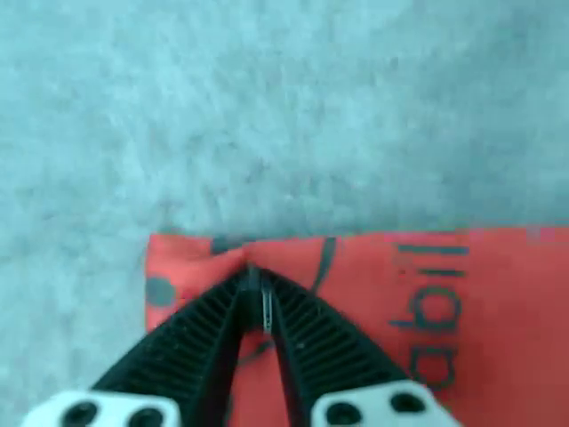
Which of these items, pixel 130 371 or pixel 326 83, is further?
pixel 326 83

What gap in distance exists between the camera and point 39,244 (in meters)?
0.12

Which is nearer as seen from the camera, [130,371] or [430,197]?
[130,371]

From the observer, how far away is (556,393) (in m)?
0.12

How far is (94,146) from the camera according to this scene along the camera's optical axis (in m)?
0.12

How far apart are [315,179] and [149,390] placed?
70 millimetres

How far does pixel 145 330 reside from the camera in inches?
4.88

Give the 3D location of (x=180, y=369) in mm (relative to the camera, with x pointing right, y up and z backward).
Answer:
(-20, -34, -86)

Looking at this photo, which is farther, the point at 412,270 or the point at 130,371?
the point at 412,270

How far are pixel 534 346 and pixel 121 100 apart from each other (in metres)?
0.14

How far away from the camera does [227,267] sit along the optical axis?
0.12m

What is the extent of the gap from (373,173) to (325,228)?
22 millimetres

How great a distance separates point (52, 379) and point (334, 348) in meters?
0.09

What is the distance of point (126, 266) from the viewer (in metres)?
0.12

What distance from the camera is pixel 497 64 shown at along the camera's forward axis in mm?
118

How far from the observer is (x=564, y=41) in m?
0.12

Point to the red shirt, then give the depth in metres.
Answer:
(400,311), 0.116 metres

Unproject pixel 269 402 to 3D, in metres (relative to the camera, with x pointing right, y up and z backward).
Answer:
(-0.002, -0.056, -0.119)
